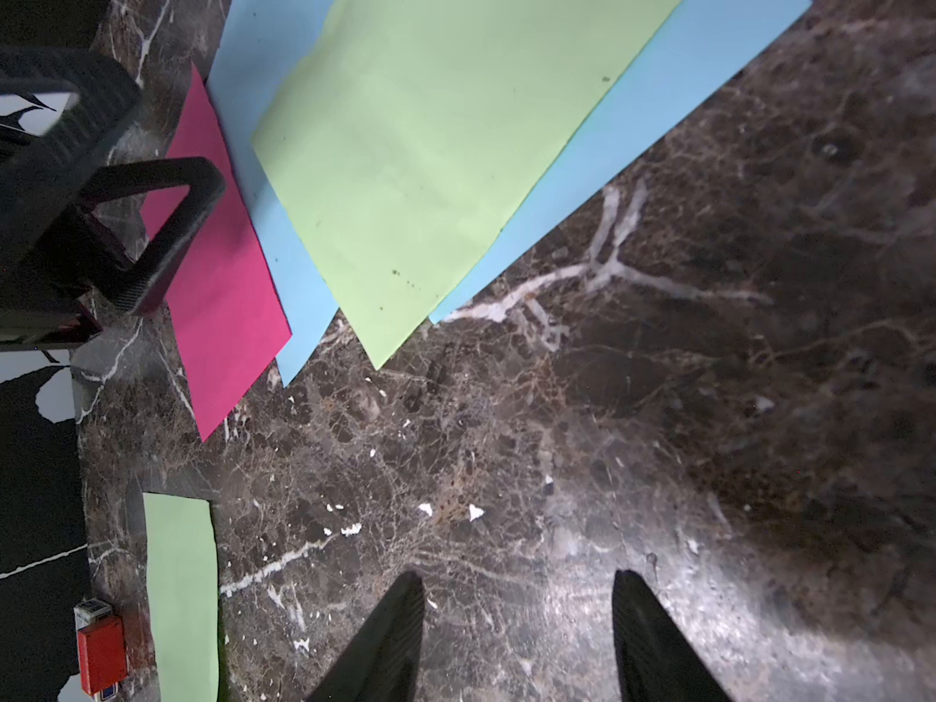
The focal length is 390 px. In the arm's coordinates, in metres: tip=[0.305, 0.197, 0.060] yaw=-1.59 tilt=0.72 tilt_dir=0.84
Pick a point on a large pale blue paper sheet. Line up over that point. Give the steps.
Large pale blue paper sheet: pixel (713, 35)
Where the gripper would land: (595, 515)
Gap right in the picture ≈ 0.035 m
Gap up in the picture ≈ 0.136 m
Picture right, in the arm's axes = (cos(yaw), sin(yaw)) = (cos(-1.59), sin(-1.59)) = (-0.019, -1.000)
Picture up, in the arm's axes = (-sin(yaw), cos(yaw)) = (1.000, -0.019)
Move = gap right × picture right + gap up × picture up = 0.035 × (-0.019, -1.000) + 0.136 × (1.000, -0.019) = (0.135, -0.038) m
Goal = tip + move = (0.305, 0.197) + (0.135, -0.038) = (0.440, 0.159) m
Length of the move = √(0.135² + (-0.038)²) = 0.140 m
Already lined up (within 0.02 m)? 0.140 ≥ 0.02, so no
